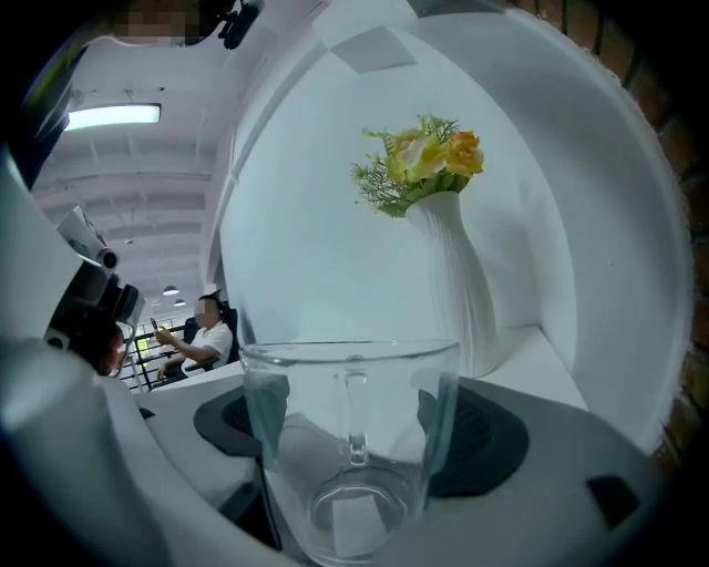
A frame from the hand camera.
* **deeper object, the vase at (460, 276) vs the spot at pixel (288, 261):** the spot at pixel (288, 261)
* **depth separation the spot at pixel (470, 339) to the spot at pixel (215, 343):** 30.3 in
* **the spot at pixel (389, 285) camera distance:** 15.6 in
